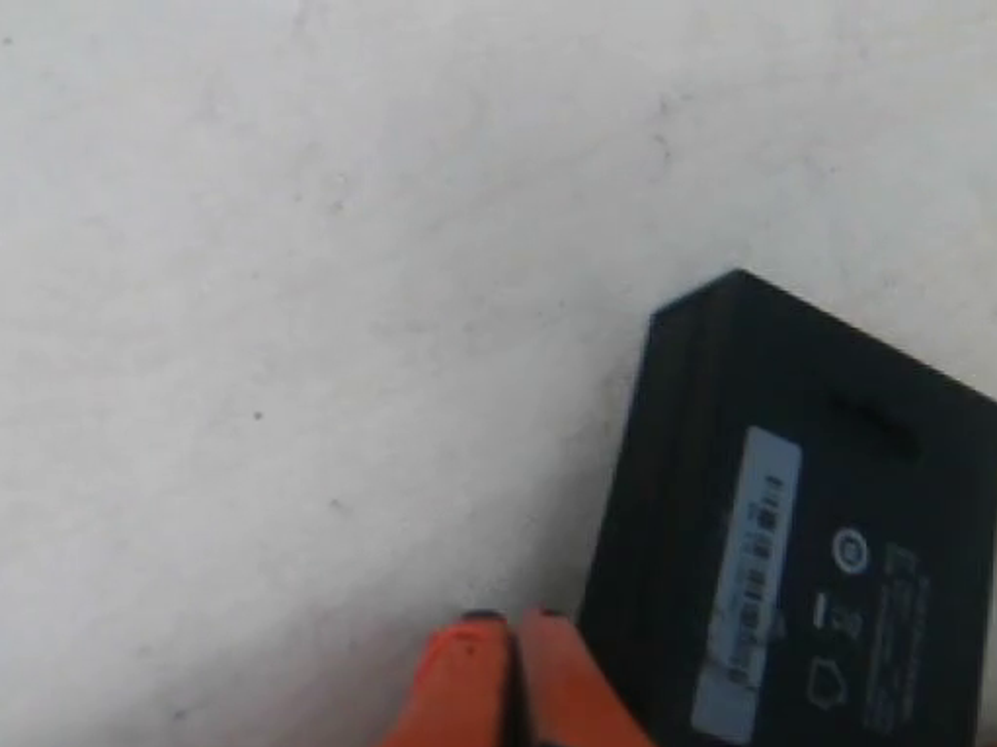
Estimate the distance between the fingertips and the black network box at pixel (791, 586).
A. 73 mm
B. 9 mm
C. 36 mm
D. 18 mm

C

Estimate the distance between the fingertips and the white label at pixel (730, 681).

26 mm.

